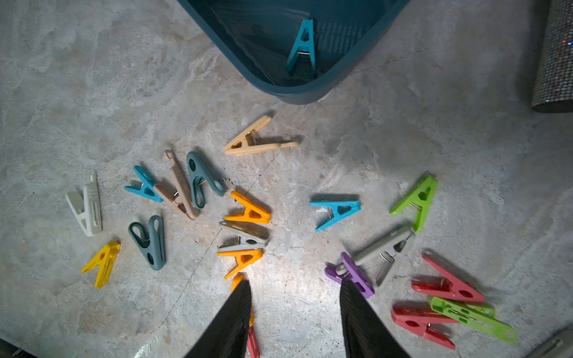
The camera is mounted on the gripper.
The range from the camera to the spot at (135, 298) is 24 cm.
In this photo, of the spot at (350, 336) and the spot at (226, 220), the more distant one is the spot at (226, 220).
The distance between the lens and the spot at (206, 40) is 22 cm.
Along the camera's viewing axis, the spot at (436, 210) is 19 cm out.
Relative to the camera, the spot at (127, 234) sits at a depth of 24 cm.
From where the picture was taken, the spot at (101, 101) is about 24 cm away.
